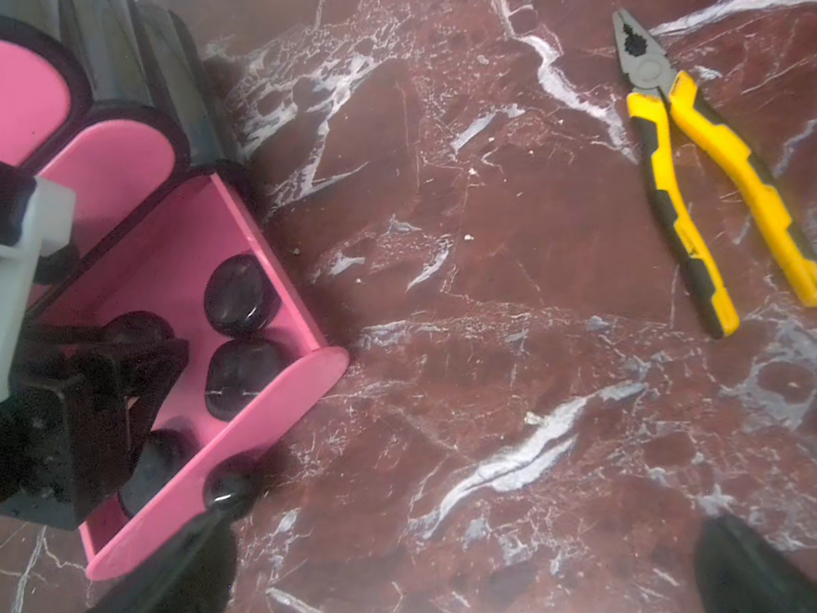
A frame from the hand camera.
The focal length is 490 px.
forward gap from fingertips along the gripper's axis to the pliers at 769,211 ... 0.14m
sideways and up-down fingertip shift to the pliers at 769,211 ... Right 0.14m, up 0.01m
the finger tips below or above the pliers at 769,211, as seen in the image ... Below
